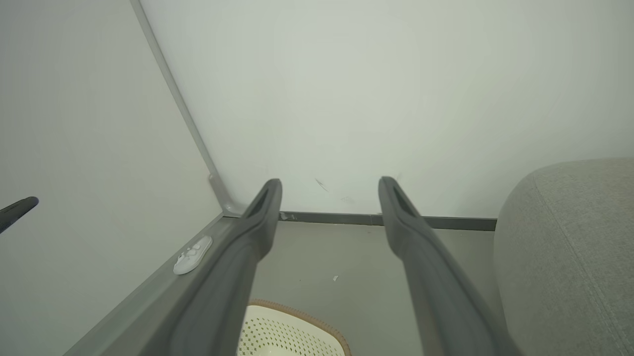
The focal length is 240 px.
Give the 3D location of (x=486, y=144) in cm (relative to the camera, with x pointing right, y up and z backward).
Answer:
(40.1, 7.8, -57.3)

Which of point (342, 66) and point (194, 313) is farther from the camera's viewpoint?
point (342, 66)

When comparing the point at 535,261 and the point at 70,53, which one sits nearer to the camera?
the point at 535,261

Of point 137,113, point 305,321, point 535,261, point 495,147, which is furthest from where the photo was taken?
point 137,113

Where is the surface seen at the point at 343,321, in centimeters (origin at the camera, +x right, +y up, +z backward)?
(6.6, -33.8, -57.3)

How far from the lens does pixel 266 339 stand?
546 millimetres

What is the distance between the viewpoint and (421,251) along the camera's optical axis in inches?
2.92

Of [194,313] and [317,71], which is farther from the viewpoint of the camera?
[317,71]

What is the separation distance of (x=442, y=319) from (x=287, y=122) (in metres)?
0.721

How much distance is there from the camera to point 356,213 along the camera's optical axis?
83.2cm

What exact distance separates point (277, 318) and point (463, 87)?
630 mm

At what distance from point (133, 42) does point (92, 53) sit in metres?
0.126

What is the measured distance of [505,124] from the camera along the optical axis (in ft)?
1.762

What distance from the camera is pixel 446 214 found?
0.714 metres

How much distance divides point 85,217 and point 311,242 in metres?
0.625

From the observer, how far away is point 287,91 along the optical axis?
689mm

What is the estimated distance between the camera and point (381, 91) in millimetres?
598

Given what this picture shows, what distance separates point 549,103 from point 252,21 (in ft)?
2.293

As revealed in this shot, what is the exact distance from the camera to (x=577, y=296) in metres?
0.229

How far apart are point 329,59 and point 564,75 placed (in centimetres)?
48.2

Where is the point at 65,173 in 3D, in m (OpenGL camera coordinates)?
(-0.606, 0.009, -0.570)

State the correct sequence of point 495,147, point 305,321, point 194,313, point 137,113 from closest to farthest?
1. point 194,313
2. point 305,321
3. point 495,147
4. point 137,113

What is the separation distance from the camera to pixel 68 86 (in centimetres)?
57.1
